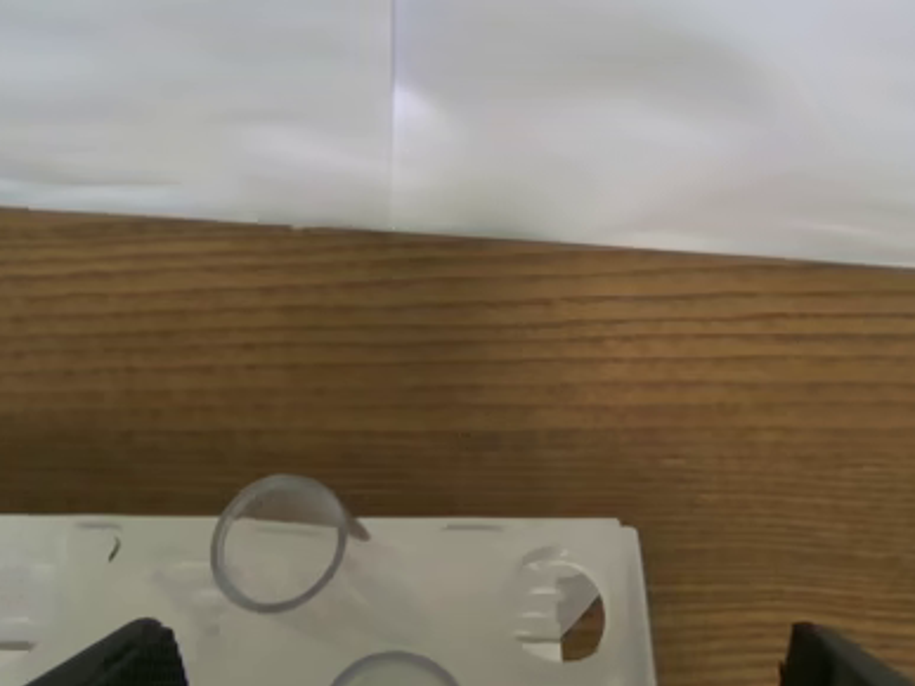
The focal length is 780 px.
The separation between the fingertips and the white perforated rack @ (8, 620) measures 8 centimeters.
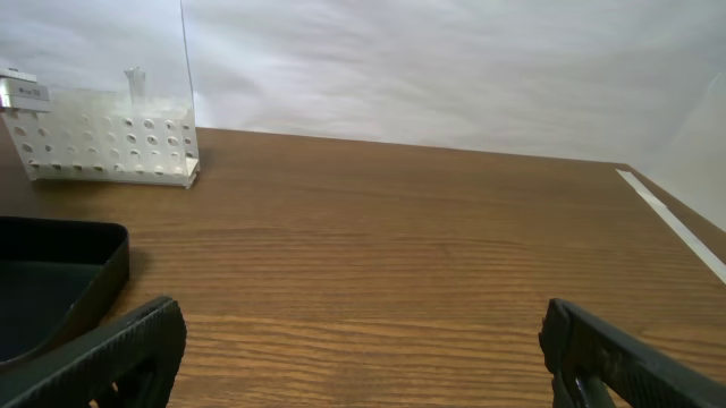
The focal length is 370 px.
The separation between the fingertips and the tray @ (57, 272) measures 34 centimeters.
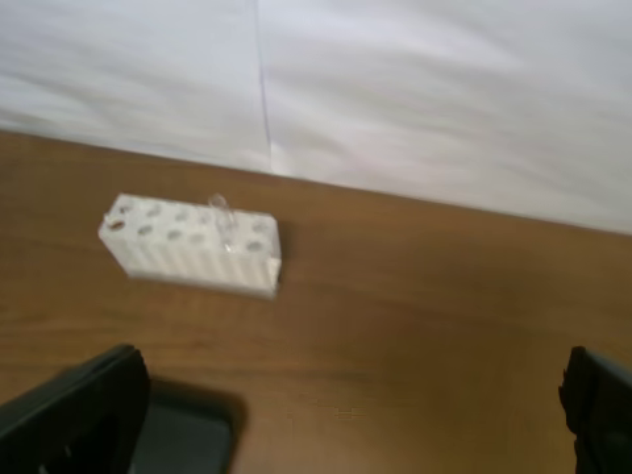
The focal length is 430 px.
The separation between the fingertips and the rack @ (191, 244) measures 39 centimeters.
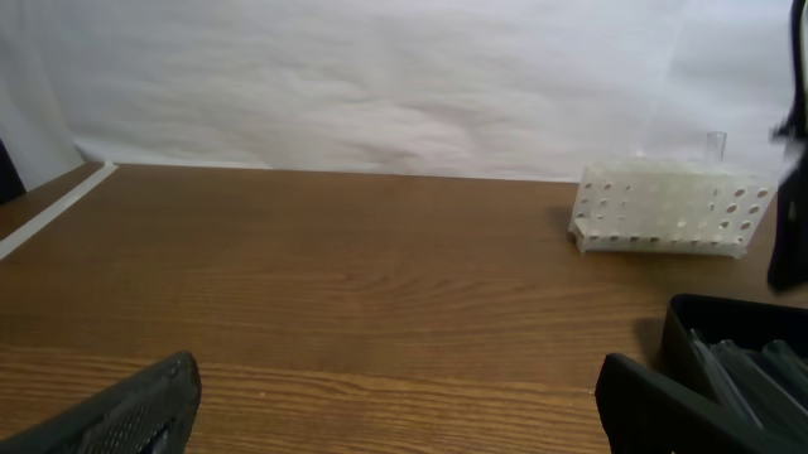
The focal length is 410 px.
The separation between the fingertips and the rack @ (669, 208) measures 45 centimeters.
